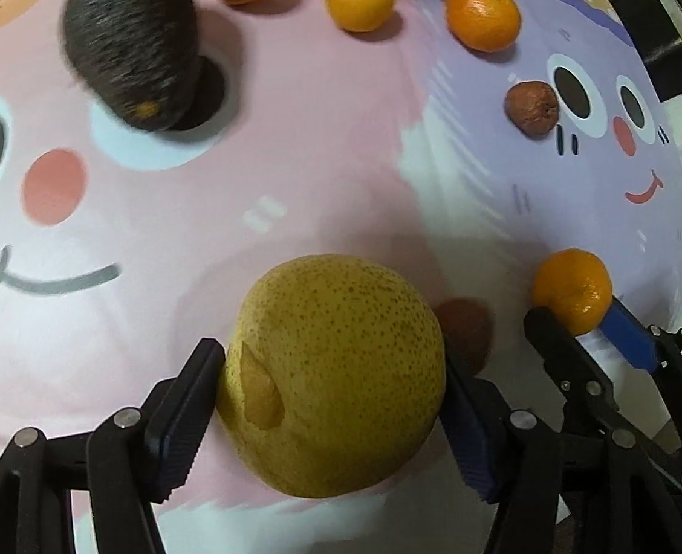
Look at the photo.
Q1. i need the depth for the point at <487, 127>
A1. 17.5 cm.

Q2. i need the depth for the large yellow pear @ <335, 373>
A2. 8.2 cm.

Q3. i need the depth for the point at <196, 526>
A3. 12.8 cm.

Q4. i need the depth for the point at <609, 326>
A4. 15.4 cm.

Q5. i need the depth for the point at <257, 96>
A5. 14.5 cm.

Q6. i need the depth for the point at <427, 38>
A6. 17.0 cm.

